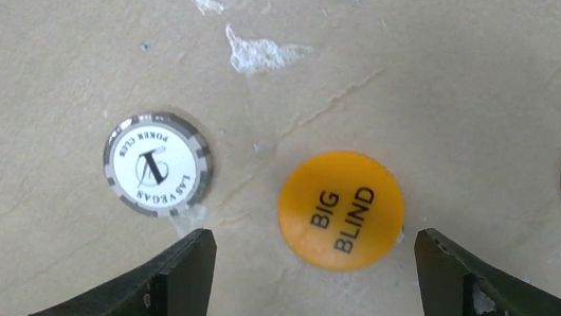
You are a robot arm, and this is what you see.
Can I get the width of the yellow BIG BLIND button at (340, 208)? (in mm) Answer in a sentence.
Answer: The width across the yellow BIG BLIND button at (340, 208) works out to 48mm.
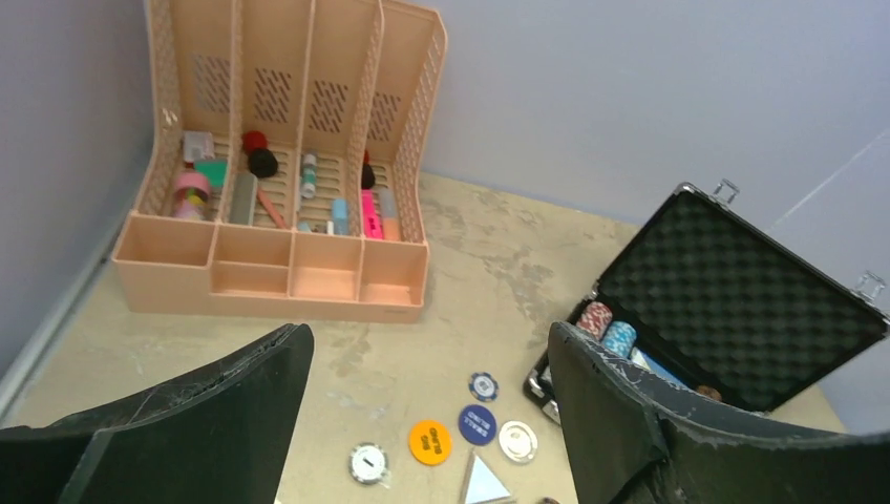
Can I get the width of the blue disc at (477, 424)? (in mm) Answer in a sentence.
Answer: The width across the blue disc at (477, 424) works out to 47mm.
